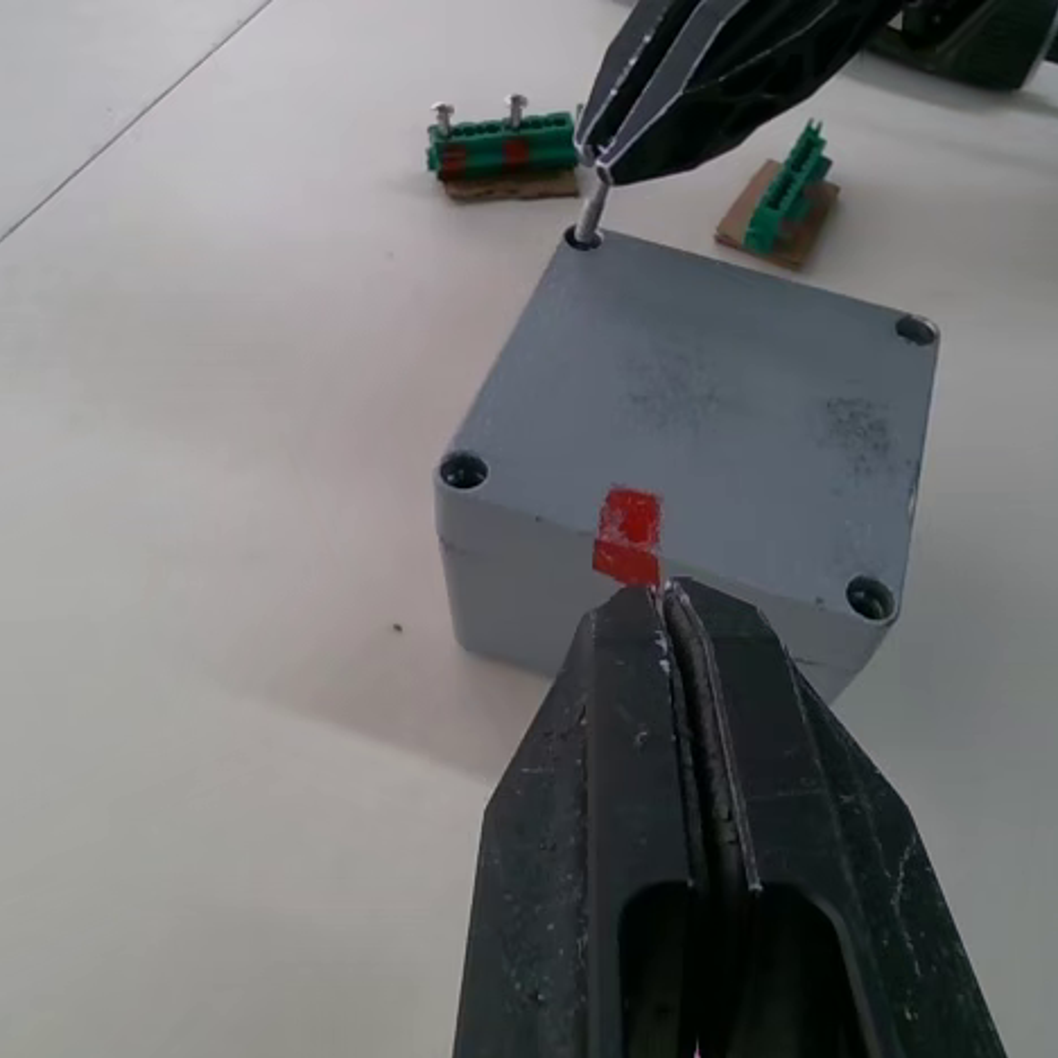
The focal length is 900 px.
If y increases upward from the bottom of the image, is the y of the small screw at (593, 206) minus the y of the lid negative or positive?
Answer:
Positive
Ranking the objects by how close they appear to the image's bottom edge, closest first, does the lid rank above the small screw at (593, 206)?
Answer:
Yes
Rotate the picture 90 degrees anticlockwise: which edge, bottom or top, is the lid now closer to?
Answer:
Top
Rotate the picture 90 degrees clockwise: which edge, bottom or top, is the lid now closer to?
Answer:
Bottom
